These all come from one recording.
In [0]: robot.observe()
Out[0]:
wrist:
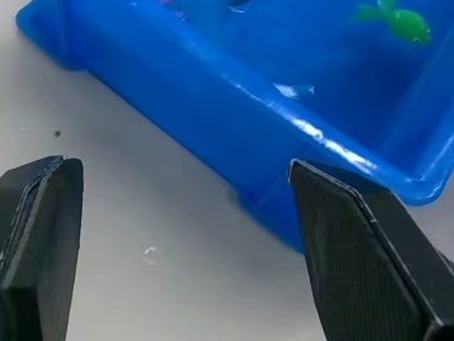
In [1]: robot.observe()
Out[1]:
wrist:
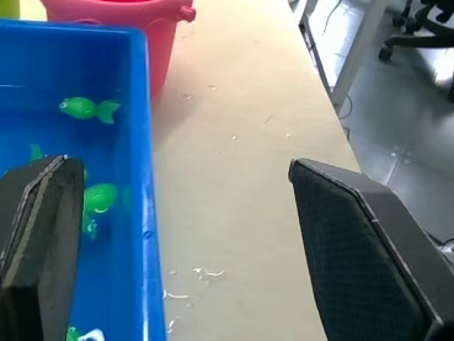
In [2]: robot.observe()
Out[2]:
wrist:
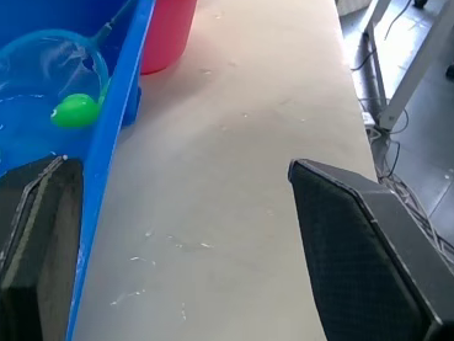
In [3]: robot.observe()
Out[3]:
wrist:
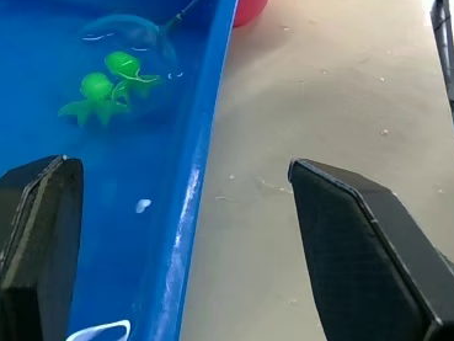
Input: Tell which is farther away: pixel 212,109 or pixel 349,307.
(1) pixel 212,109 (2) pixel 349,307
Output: 1
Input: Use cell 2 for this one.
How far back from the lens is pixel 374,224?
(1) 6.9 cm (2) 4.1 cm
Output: 1
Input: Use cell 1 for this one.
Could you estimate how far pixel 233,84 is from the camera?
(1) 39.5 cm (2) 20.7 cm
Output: 1
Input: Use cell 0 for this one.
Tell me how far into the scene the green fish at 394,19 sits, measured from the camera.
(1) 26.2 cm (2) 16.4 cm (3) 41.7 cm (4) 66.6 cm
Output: 1
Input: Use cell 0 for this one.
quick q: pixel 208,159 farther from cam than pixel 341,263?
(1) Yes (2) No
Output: 1
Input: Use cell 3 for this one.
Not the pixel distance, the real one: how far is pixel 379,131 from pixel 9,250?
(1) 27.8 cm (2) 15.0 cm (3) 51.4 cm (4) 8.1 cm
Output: 1
